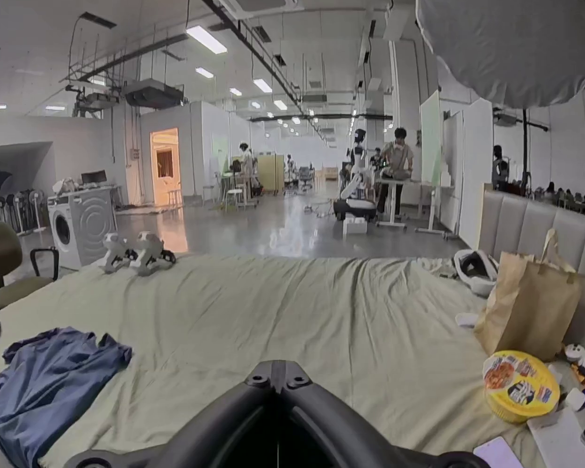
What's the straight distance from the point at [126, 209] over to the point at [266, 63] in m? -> 5.58
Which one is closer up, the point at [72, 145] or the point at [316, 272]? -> point at [316, 272]
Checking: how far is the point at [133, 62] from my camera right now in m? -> 5.77
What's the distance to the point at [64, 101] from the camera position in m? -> 4.98
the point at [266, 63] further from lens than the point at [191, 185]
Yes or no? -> No
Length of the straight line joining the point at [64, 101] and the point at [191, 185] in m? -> 4.71
